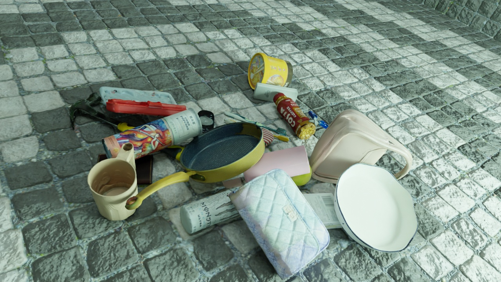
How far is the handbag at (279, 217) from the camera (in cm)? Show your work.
Opposite edges: (254, 178), (309, 263)
Physical size parallel to the image plane: about 20.1 cm
Size in pixels = sqrt((309 - 254)^2 + (263 - 178)^2) = 101 px
Focal length: about 360 px
Distance from the camera = focal length * physical size / size in pixels = 360 * 20.1 / 101 = 71.6 cm
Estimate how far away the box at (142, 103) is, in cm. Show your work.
Opposite edges: (101, 98), (185, 106)
Physical size parallel to the image plane: about 22.1 cm
Size in pixels = sqrt((185 - 101)^2 + (106 - 98)^2) = 84 px
Distance from the camera = focal length * physical size / size in pixels = 360 * 22.1 / 84 = 94.7 cm
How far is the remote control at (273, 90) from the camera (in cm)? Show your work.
Opposite edges: (254, 90), (296, 97)
Physical size parallel to the image plane: about 13.6 cm
Size in pixels = sqrt((296 - 254)^2 + (97 - 90)^2) = 43 px
Distance from the camera = focal length * physical size / size in pixels = 360 * 13.6 / 43 = 113.9 cm
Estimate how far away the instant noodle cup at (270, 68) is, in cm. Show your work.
Opposite edges: (247, 71), (292, 71)
Physical size parallel to the image plane: about 14.6 cm
Size in pixels = 292 - 247 = 45 px
Distance from the camera = focal length * physical size / size in pixels = 360 * 14.6 / 45 = 116.8 cm
